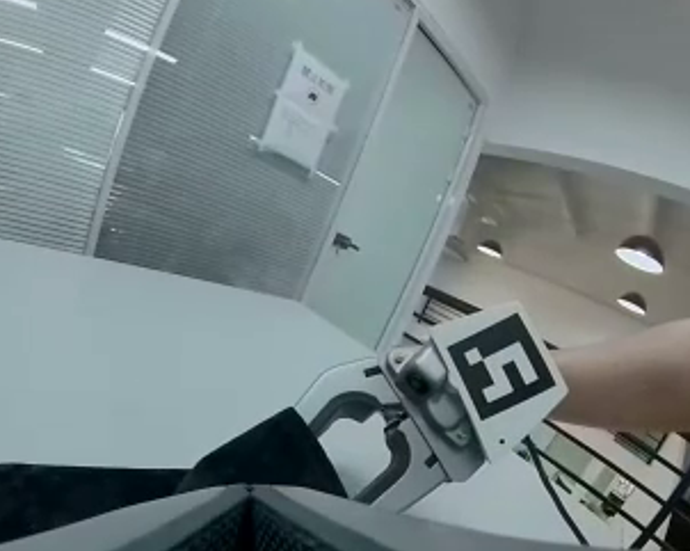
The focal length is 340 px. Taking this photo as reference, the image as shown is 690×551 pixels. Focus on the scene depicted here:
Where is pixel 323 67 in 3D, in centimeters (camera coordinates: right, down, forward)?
(-6.0, -94.1, 148.0)

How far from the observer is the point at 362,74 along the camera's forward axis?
1.641 m

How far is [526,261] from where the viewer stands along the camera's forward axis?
16.323 feet

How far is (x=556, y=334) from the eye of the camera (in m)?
4.690

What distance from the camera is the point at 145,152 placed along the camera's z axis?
1072mm

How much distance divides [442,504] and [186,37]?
148.6cm

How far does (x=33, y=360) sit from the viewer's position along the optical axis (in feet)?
0.827

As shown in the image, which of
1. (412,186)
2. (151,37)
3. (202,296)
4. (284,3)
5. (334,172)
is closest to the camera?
(202,296)

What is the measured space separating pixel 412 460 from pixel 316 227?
1.563 meters

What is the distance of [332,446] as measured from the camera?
1.285ft

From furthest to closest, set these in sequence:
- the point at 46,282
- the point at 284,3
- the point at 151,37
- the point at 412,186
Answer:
1. the point at 412,186
2. the point at 284,3
3. the point at 151,37
4. the point at 46,282

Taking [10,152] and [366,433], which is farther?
[10,152]

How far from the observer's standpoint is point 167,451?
24.8cm

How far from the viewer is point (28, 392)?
21.1 centimetres

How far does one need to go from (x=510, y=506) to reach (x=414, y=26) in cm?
216.6

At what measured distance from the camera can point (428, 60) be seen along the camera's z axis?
78.06 inches

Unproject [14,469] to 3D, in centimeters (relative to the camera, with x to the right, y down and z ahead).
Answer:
(-21.0, 12.6, 13.6)

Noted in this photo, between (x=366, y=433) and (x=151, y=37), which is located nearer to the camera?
(x=366, y=433)

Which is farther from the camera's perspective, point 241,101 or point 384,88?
point 384,88

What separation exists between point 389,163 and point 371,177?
6.22 inches

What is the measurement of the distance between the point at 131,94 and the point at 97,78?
0.424ft

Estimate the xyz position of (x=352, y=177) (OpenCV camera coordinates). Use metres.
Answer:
(0.050, -0.502, 1.785)

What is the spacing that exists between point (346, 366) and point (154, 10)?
1369 mm
